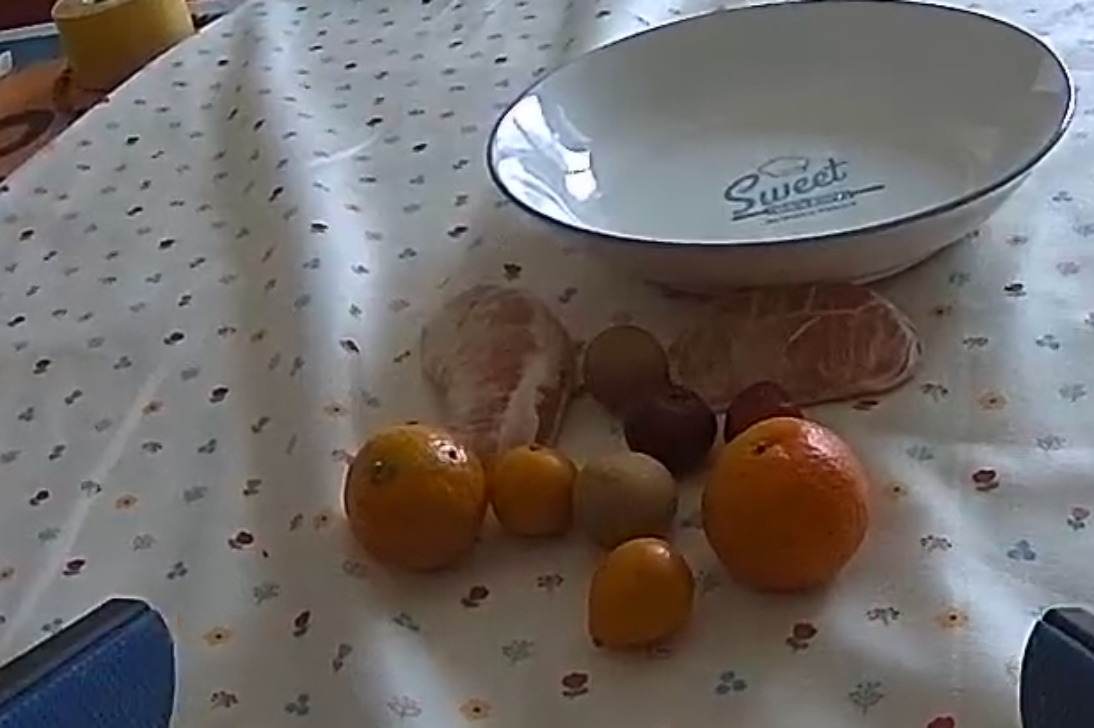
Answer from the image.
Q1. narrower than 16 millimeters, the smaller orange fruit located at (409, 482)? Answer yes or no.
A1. No.

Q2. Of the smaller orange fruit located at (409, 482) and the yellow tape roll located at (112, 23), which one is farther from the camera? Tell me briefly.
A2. The yellow tape roll, I'd say.

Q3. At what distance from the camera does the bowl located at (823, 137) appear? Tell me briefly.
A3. It's about 502 millimeters away.

